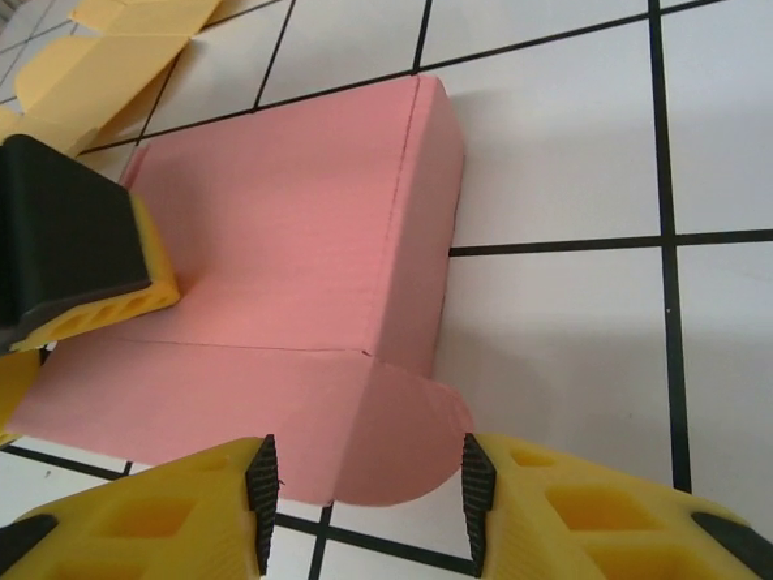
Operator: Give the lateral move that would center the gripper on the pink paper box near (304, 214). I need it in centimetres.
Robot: My estimate is 2 centimetres to the left.
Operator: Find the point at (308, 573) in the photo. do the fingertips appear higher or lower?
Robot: In the photo, the fingertips appear higher than the point at (308, 573).
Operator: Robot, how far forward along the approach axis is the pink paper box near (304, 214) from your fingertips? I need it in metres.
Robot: Around 0.10 metres forward.
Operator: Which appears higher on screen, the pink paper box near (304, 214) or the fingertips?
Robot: The pink paper box near (304, 214) is higher in the photo.
